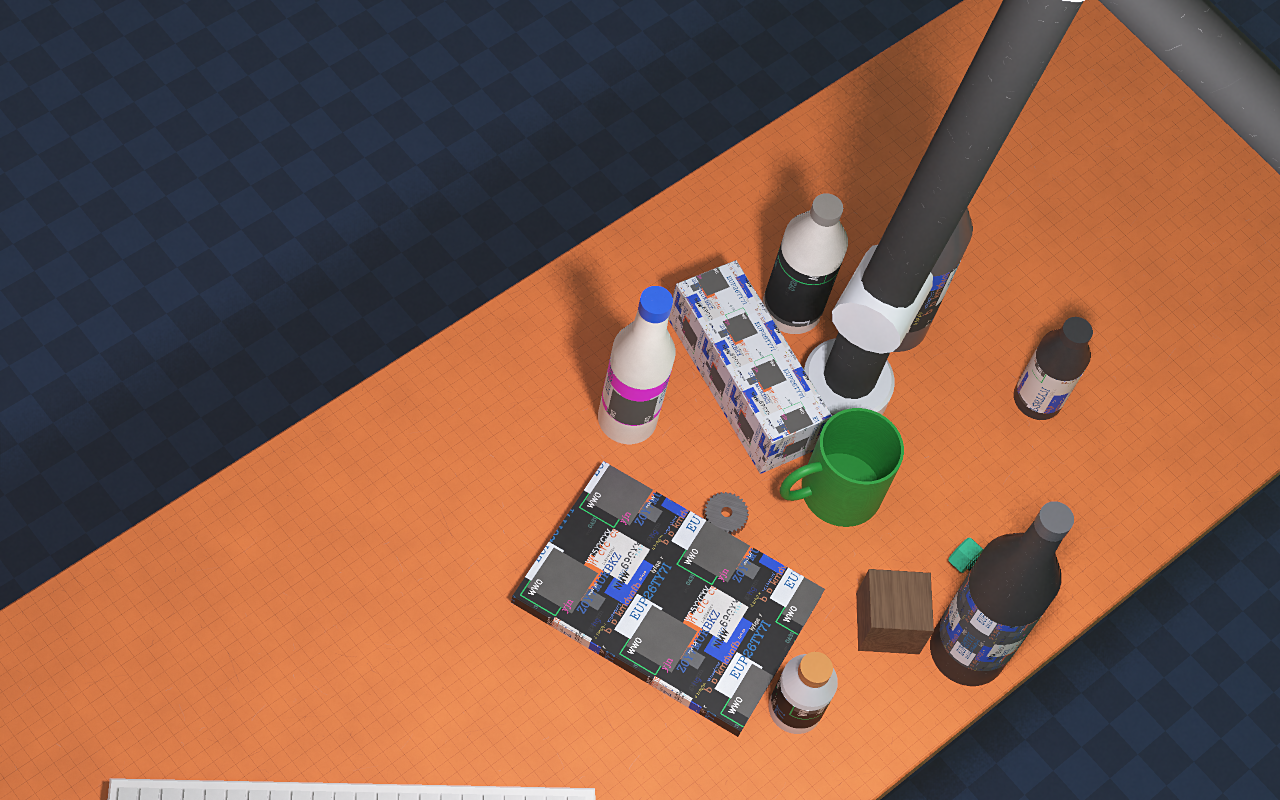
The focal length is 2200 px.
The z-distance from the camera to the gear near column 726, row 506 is 216 cm.
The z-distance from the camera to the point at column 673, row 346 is 208 cm.
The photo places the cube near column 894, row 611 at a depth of 208 cm.
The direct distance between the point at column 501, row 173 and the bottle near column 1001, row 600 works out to 136 cm.
